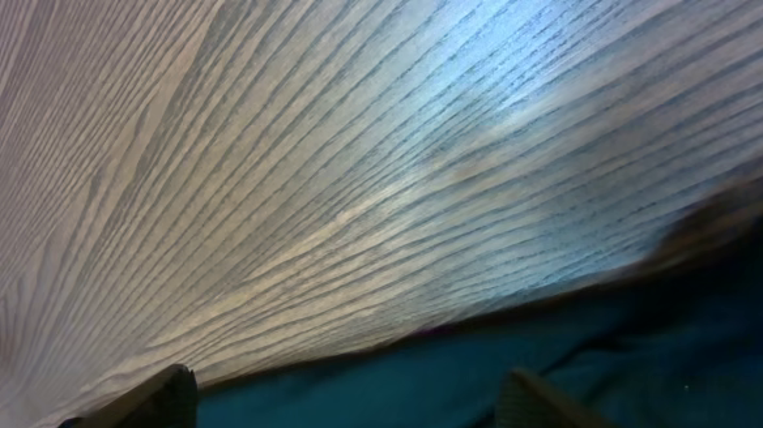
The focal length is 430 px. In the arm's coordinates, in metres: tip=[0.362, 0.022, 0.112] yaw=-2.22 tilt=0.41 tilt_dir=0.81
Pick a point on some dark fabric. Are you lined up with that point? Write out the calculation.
Dark fabric: at (651, 347)
Going straight down, the gripper lands at: (451, 219)
Error right in the image ≈ 0.088 m
Error up in the image ≈ -0.042 m
Image right, in the arm's axes = (cos(yaw), sin(yaw)) = (cos(-2.22), sin(-2.22)) = (-0.605, -0.797)
Image up, in the arm's axes = (-sin(yaw), cos(yaw)) = (0.797, -0.605)
Move = error right * image right + error up * image up = 0.088 * (-0.605, -0.797) + (-0.042) * (0.797, -0.605) = (-0.087, -0.045) m
Goal = tip + move = (0.362, 0.022) + (-0.087, -0.045) = (0.275, -0.023) m
Distance to move = sqrt((-0.087)^2 + (-0.045)^2) = 0.098 m
Lined up (within 0.02 m)? 0.098 >= 0.02, so no
